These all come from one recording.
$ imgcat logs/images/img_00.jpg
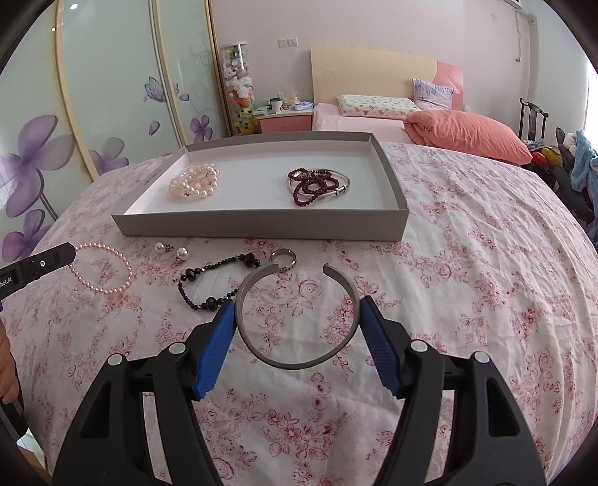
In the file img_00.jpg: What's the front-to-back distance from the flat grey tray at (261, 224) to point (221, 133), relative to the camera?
70.3 inches

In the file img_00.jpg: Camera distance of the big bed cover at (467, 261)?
6.6 inches

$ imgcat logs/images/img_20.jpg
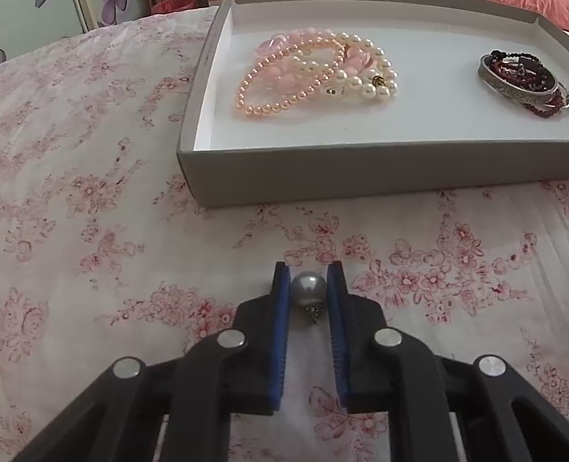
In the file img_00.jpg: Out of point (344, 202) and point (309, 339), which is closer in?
point (309, 339)

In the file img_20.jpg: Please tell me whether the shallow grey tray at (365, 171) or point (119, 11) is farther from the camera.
point (119, 11)

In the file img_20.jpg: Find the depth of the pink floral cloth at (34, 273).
5.4 inches

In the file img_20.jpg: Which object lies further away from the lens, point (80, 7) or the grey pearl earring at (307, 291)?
point (80, 7)

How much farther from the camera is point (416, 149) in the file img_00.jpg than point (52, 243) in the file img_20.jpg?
8.0 inches

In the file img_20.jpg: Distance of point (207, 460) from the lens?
1.8 inches

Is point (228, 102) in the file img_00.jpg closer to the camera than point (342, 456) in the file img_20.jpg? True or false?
false

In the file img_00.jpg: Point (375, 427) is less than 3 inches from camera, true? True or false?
false

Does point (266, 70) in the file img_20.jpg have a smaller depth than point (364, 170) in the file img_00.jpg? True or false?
true

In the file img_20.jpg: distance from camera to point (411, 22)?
9.9 inches

